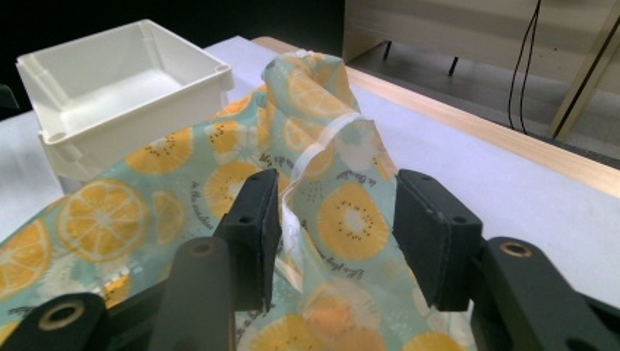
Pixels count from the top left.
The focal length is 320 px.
Question: Which is closer to the camera if you compare the surface at (263, 125) and the white tray @ (44, 81)?
Answer: The surface at (263, 125) sits closer.

Question: how far away is the surface at (203, 164) from the camera in this shot
Answer: Somewhere near 206mm.

Question: Now determine: the surface at (587, 69) or the surface at (325, 142), which is farther from the camera?
Answer: the surface at (587, 69)

Question: Could you estimate how far the surface at (587, 78) is from the camera?
Answer: The surface at (587, 78) sits about 1129mm away.

Question: Find which of the surface at (41, 268) and the surface at (127, 325) lies farther from the camera.
Answer: Looks like the surface at (41, 268).

